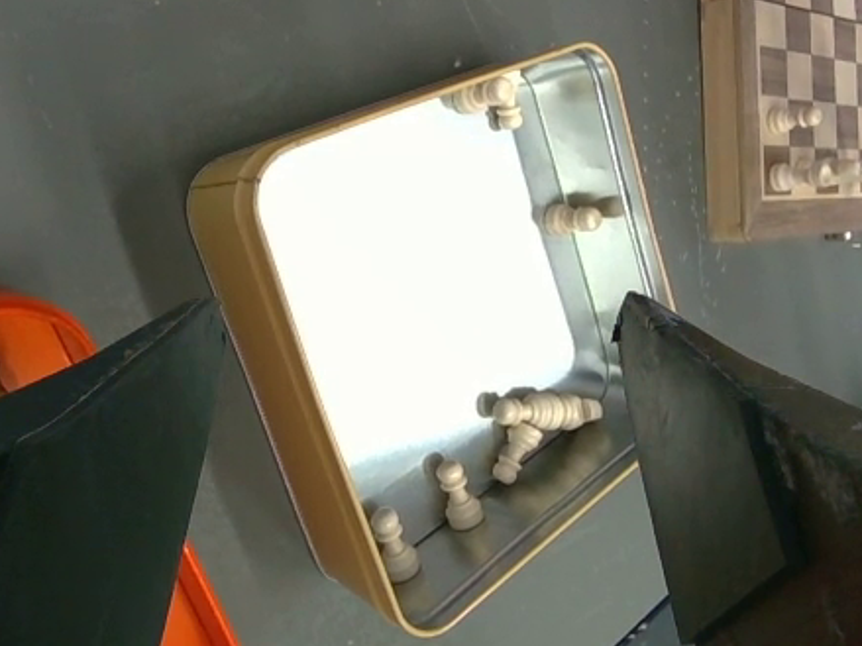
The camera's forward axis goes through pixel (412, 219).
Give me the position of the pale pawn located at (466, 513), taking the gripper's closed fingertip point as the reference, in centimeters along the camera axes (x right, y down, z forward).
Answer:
(2.2, 10.7, 17.8)
